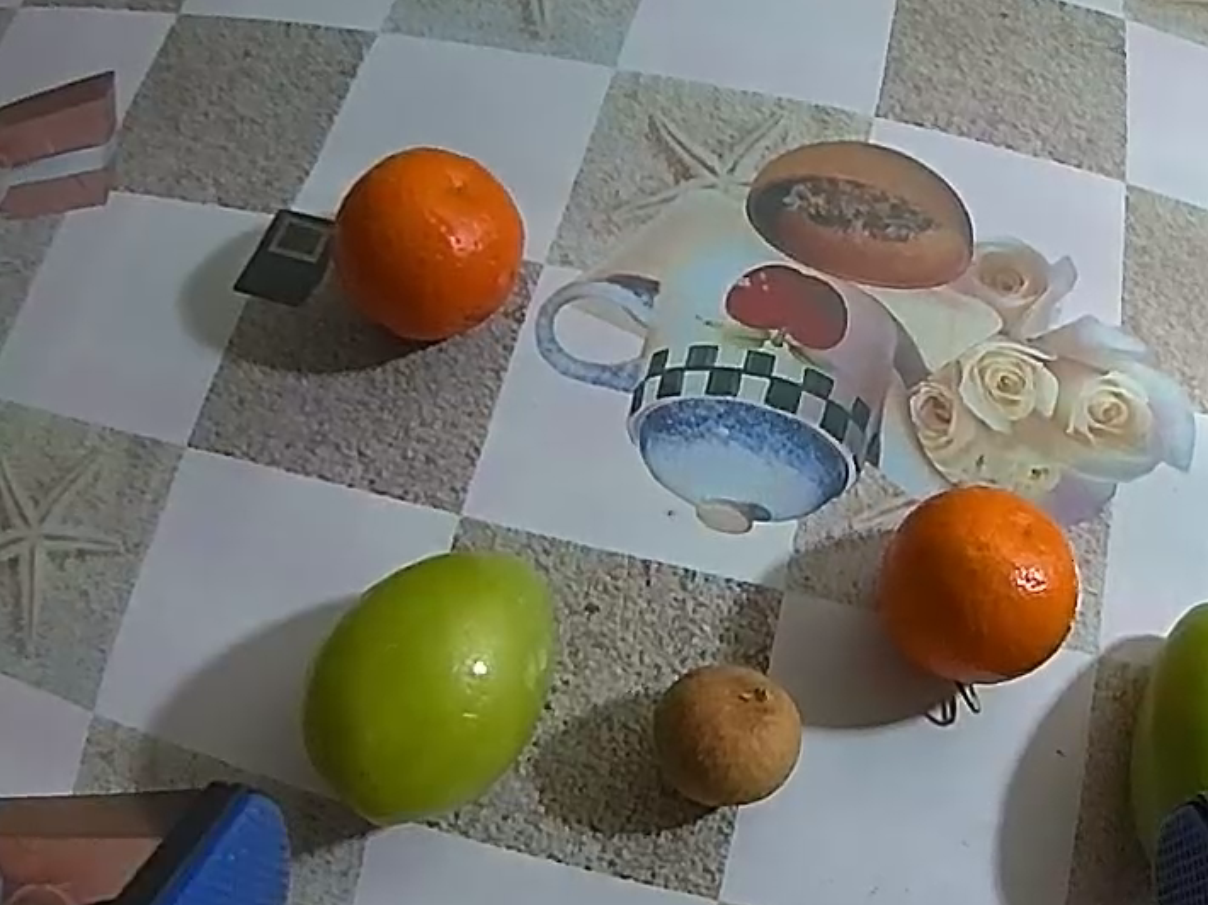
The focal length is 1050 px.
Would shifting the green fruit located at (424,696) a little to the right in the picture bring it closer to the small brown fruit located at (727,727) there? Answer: yes
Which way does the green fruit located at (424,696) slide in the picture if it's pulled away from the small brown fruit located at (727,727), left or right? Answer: left
